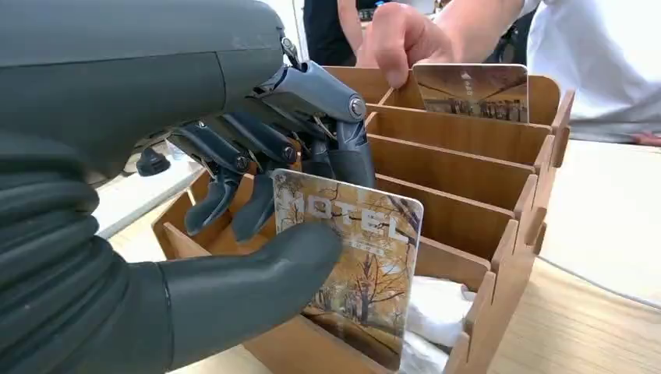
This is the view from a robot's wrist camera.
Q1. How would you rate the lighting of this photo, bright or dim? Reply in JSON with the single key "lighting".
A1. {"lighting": "bright"}

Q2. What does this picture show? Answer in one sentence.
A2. A dark robotic hand holds a card with an autumn tree scene and the word "MOTEL" in front of a brown tiered rack on a table, while a person's hand reaches to the back of the rack near another card.

Q3. Based on this photo, what's the distance between the wooden card rack at (468, 156) and the spot at pixel (544, 92)?
A3. 5.5 centimetres.

Q4. Give the 3D distance separating the spot at pixel (525, 150) and the spot at pixel (167, 194).
A4. 35.4 centimetres.

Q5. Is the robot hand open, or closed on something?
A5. Closed on a card

